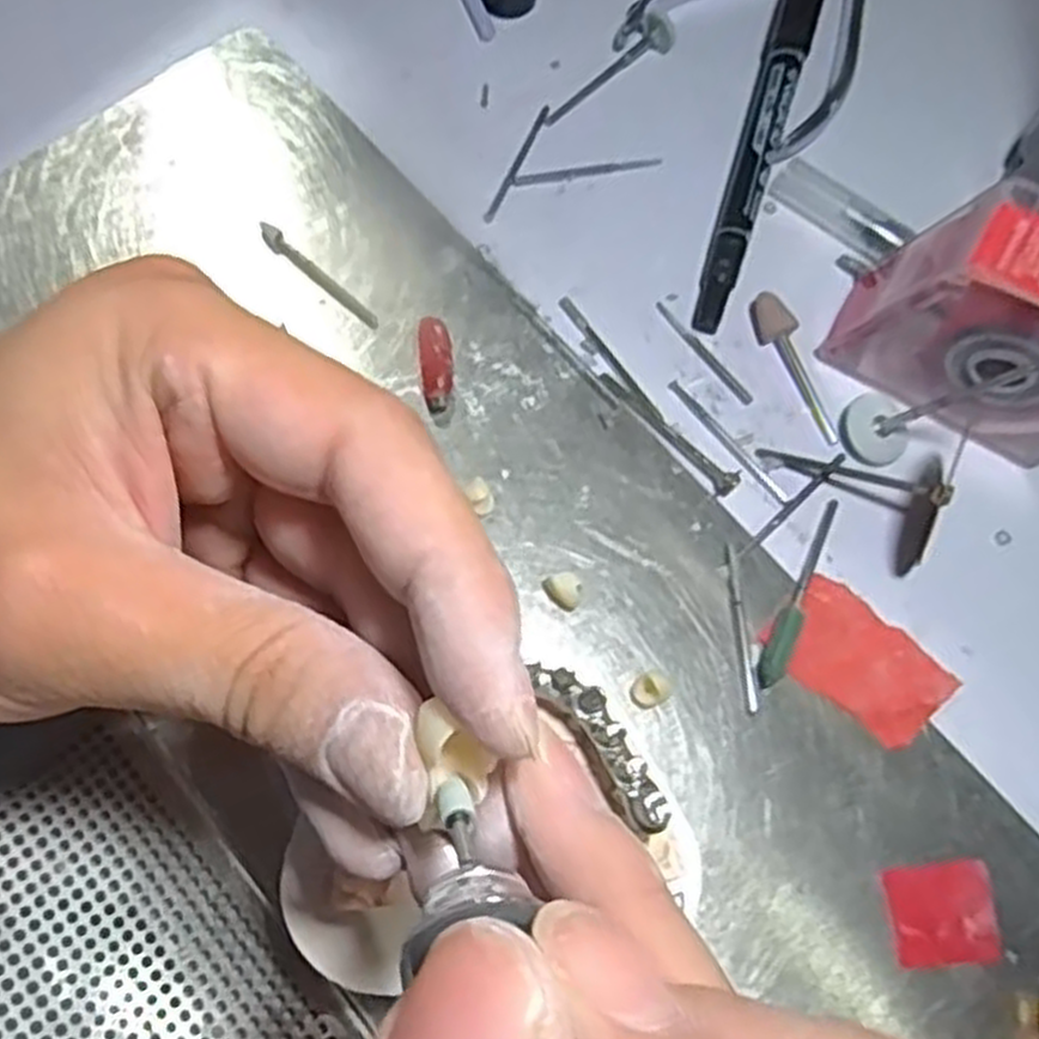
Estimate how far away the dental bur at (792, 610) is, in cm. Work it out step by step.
Edge pixels: (828, 501), (764, 692)
Actual span ~ 5.1 cm
Span in pixels = sqrt((828 - 764)**2 + (692 - 501)**2) = 201 px
Focal length ~ 960 px
Depth = focal length * actual span / span in pixels = 960 * 5.1 / 201 = 24.4 cm
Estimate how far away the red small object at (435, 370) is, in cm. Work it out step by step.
Edge pixels: (432, 316), (442, 424)
Actual span ~ 2.9 cm
Span in pixels = sqrt((442 - 432)**2 + (424 - 316)**2) = 108 px
Depth = focal length * actual span / span in pixels = 960 * 2.9 / 108 = 25.8 cm
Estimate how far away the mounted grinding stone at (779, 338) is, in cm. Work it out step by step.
Edge pixels: (749, 306), (838, 439)
Actual span ~ 4.3 cm
Span in pixels = sqrt((838 - 749)**2 + (439 - 306)**2) = 160 px
Depth = focal length * actual span / span in pixels = 960 * 4.3 / 160 = 25.8 cm
